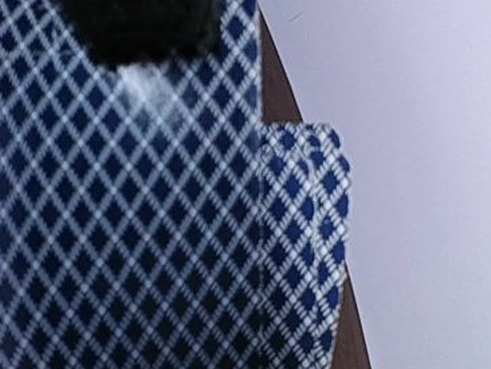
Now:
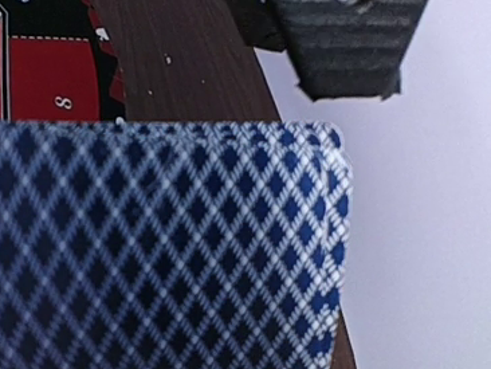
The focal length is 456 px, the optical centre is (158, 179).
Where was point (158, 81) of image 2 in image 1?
hidden
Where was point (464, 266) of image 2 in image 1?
[489, 292]
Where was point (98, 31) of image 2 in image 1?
hidden
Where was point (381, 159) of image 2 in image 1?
[409, 181]
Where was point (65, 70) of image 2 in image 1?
hidden
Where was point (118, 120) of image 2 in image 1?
hidden
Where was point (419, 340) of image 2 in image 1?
[440, 365]
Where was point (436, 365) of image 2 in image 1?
out of view
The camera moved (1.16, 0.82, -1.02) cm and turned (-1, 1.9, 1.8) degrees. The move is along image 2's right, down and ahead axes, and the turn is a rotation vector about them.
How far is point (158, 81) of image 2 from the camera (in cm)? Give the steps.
Match in image 1: hidden, so can't triangulate
Depth by eye ≈ 42.5 cm
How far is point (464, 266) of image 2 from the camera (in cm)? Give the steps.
Match in image 1: (489, 292)
Lens distortion: too large to triangulate
Depth by eye ≈ 41.1 cm
